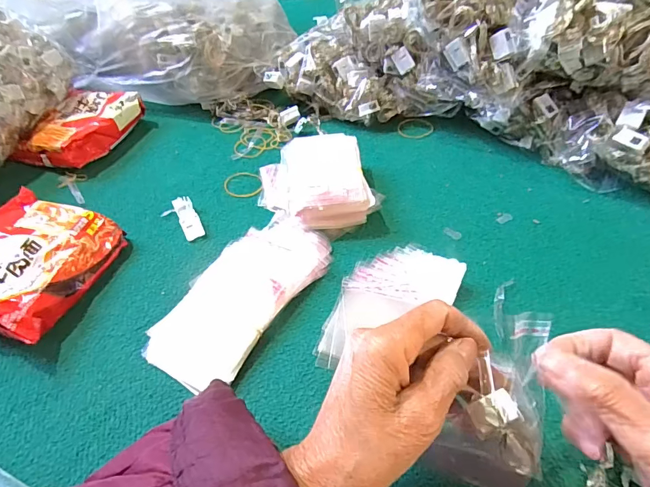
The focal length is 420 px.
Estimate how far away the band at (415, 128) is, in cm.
53.6
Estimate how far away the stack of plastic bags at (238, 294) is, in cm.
37.6
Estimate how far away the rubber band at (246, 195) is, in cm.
48.8
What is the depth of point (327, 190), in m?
0.424
